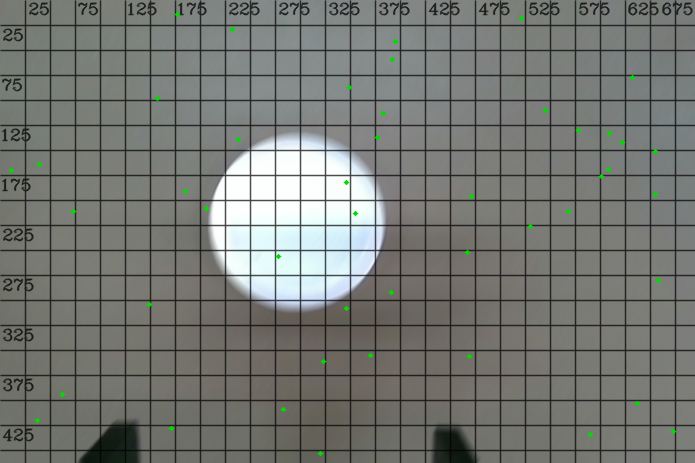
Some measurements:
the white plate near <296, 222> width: 0.186 metres
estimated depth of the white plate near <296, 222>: 0.547 metres
